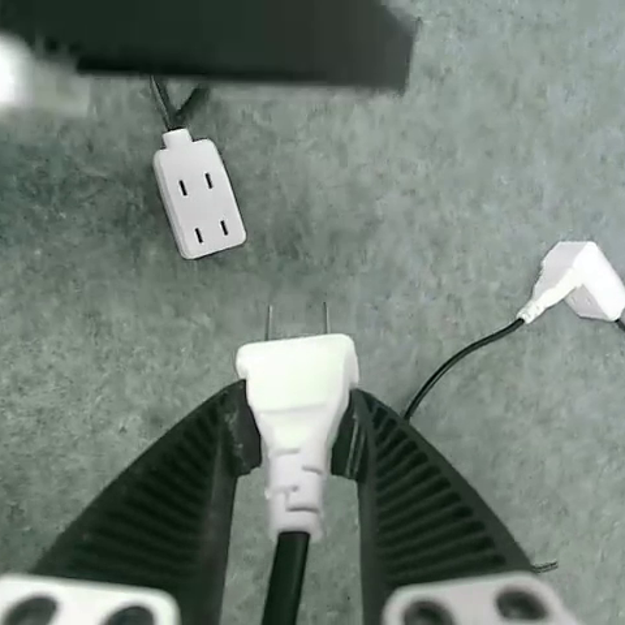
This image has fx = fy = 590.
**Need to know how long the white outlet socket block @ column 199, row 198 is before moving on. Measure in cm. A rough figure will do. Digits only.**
6

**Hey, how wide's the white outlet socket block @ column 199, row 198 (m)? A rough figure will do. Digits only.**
0.03

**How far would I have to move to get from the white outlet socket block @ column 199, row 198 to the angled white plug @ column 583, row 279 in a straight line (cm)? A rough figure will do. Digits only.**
21

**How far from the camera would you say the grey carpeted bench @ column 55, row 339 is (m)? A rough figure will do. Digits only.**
0.26

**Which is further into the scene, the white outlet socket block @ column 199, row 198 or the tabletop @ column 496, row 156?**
tabletop

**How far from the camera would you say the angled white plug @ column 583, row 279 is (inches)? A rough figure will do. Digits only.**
13

